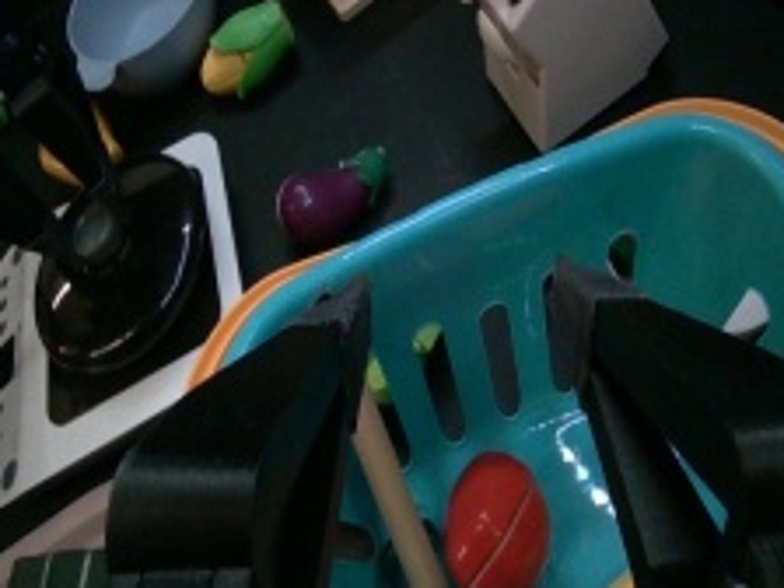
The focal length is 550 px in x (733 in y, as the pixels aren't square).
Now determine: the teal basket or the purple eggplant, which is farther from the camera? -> the purple eggplant
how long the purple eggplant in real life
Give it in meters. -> 0.07 metres
